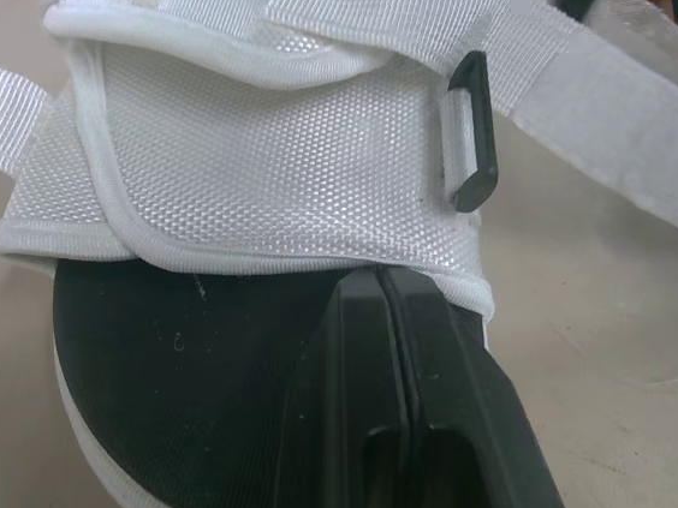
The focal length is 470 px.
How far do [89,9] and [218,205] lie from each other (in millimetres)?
57

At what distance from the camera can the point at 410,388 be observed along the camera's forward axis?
0.191 ft

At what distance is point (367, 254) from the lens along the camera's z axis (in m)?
0.091

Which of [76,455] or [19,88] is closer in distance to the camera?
[76,455]

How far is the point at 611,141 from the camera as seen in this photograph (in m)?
0.113

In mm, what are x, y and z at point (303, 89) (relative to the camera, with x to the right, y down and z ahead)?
(-8, -36, 103)

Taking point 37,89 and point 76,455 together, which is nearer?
point 76,455

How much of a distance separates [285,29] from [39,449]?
0.330ft

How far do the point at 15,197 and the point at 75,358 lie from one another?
0.044 m

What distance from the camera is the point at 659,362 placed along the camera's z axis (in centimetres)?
11.0

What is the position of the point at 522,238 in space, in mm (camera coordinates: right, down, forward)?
(52, -4, 133)

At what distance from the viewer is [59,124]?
11.6 cm

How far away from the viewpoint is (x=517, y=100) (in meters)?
0.108

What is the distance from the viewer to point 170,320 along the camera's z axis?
3.80 inches

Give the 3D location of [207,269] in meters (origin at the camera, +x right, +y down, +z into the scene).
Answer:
(-0.026, 0.003, 0.095)

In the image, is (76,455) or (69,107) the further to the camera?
(69,107)

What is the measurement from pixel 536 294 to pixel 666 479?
4.8 centimetres

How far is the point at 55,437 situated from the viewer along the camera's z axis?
9.5cm

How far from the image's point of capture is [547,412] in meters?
0.104

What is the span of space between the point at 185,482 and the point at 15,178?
8.9 centimetres

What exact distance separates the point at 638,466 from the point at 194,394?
0.303 ft
